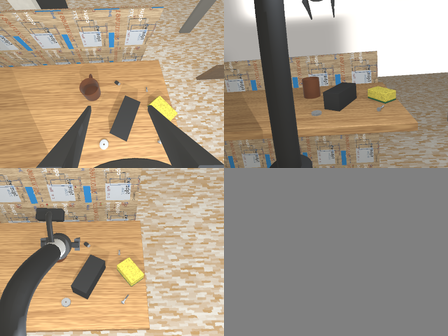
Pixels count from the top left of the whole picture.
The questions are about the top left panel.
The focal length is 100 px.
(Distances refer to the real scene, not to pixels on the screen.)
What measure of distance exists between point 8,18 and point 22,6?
192.5cm

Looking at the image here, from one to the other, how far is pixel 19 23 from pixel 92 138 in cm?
70.7

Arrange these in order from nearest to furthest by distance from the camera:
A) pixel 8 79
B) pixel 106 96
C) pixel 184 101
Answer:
pixel 106 96
pixel 8 79
pixel 184 101

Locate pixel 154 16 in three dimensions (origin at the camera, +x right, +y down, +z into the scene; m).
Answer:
(0.235, -0.371, 0.560)

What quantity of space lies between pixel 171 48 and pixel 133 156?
1.94 metres

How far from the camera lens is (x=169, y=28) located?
2.02 m

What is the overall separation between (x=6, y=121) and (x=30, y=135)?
135 millimetres

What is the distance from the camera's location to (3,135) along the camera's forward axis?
427mm

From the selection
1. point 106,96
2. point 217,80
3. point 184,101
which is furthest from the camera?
point 217,80

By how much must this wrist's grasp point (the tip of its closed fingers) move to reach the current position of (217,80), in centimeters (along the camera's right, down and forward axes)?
(160.4, -8.3, 143.0)

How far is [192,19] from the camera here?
1723mm

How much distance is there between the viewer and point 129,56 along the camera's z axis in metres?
0.86

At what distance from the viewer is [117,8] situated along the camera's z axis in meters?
0.52

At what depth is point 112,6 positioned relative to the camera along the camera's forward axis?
90.30 inches

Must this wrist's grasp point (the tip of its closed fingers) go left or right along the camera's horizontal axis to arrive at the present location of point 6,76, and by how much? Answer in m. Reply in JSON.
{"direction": "left", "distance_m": 0.567}

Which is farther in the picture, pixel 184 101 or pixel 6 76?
pixel 184 101

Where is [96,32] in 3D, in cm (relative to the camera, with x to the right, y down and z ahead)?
(-9.6, -31.8, 63.4)

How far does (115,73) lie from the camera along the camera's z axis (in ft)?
1.80

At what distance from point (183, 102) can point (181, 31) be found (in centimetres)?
137.6

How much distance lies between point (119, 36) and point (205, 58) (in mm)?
1877

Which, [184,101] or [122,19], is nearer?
[122,19]

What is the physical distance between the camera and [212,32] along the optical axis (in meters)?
1.98

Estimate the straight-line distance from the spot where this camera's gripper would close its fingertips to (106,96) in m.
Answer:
0.36

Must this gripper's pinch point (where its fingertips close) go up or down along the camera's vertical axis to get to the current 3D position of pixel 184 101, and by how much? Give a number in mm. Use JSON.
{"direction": "down", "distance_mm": 219}

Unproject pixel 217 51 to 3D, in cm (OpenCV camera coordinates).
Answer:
(185.0, -57.8, 180.0)

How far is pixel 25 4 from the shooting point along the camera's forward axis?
1.76 m
